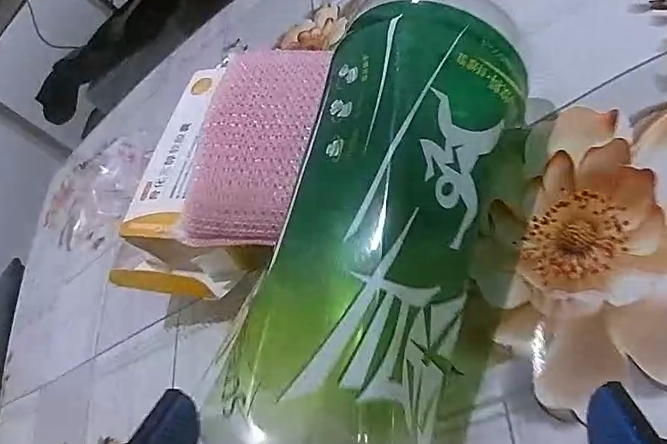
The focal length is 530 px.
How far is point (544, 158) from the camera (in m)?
0.183
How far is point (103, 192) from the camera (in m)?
0.320
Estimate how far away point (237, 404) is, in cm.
12.3
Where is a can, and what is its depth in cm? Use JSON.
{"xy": [340, 351], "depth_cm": 12.4}
